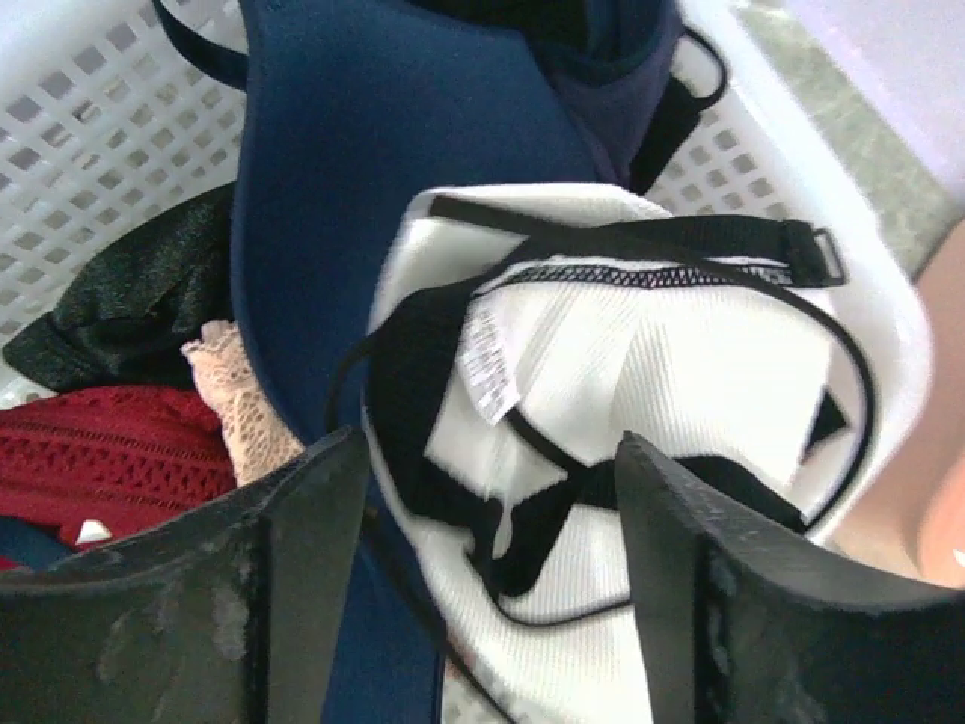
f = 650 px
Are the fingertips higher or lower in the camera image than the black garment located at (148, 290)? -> Lower
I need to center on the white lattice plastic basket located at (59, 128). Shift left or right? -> Left
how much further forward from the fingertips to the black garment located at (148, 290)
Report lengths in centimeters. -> Approximately 6.1cm
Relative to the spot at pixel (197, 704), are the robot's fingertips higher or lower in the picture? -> Higher
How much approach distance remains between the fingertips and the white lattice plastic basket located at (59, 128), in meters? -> Approximately 0.081m
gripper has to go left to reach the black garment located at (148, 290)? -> Yes
